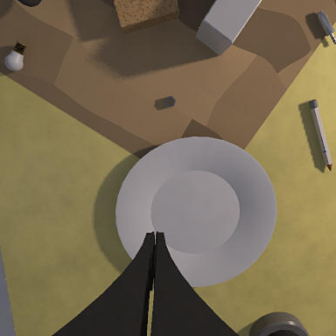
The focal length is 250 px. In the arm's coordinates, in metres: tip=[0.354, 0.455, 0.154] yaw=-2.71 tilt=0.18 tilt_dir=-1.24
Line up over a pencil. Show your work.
Pencil: at (320, 133)
Spot straight below the gripper: (161, 153)
Error right in the image ≈ 0.206 m
Error up in the image ≈ 0.022 m
Image right, in the arm's axes = (cos(yaw), sin(yaw)) = (cos(-2.71), sin(-2.71)) = (-0.908, -0.418)
Image up, in the arm's axes = (-sin(yaw), cos(yaw)) = (0.418, -0.908)
Move = error right * image right + error up * image up = 0.206 * (-0.908, -0.418) + 0.022 * (0.418, -0.908) = (-0.178, -0.106) m
Goal = tip + move = (0.354, 0.455) + (-0.178, -0.106) = (0.176, 0.349) m
Distance to move = sqrt((-0.178)^2 + (-0.106)^2) = 0.207 m
Lined up before moving (within 0.02 m)? 0.207 >= 0.02, so no
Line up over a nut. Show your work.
Nut: at (172, 103)
Spot straight below the gripper: (161, 153)
Error right in the image ≈ 0.014 m
Error up in the image ≈ 0.062 m
Image right, in the arm's axes = (cos(yaw), sin(yaw)) = (cos(-2.71), sin(-2.71)) = (-0.908, -0.418)
Image up, in the arm's axes = (-sin(yaw), cos(yaw)) = (0.418, -0.908)
Move = error right * image right + error up * image up = 0.014 * (-0.908, -0.418) + 0.062 * (0.418, -0.908) = (0.013, -0.062) m
Goal = tip + move = (0.354, 0.455) + (0.013, -0.062) = (0.367, 0.393) m
Distance to move = sqrt(0.013^2 + (-0.062)^2) = 0.063 m
Lined up before moving (within 0.02 m)? 0.063 >= 0.02, so no
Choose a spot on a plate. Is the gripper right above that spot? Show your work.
Plate: at (199, 207)
Spot straight below the gripper: (161, 153)
Error right in the image ≈ 0.051 m
Error up in the image ≈ -0.080 m
Image right, in the arm's axes = (cos(yaw), sin(yaw)) = (cos(-2.71), sin(-2.71)) = (-0.908, -0.418)
Image up, in the arm's axes = (-sin(yaw), cos(yaw)) = (0.418, -0.908)
Move = error right * image right + error up * image up = 0.051 * (-0.908, -0.418) + (-0.080) * (0.418, -0.908) = (-0.080, 0.051) m
Goal = tip + move = (0.354, 0.455) + (-0.080, 0.051) = (0.274, 0.506) m
Distance to move = sqrt((-0.080)^2 + 0.051^2) = 0.095 m
Lined up (within 0.02 m)? 0.095 >= 0.02, so no
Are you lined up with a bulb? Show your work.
Bulb: at (16, 57)
Spot straight below the gripper: (161, 153)
Error right in the image ≈ -0.169 m
Error up in the image ≈ 0.116 m
Image right, in the arm's axes = (cos(yaw), sin(yaw)) = (cos(-2.71), sin(-2.71)) = (-0.908, -0.418)
Image up, in the arm's axes = (-sin(yaw), cos(yaw)) = (0.418, -0.908)
Move = error right * image right + error up * image up = -0.169 * (-0.908, -0.418) + 0.116 * (0.418, -0.908) = (0.202, -0.035) m
Goal = tip + move = (0.354, 0.455) + (0.202, -0.035) = (0.556, 0.420) m
Distance to move = sqrt(0.202^2 + (-0.035)^2) = 0.205 m
Lined up (within 0.02 m)? 0.205 >= 0.02, so no
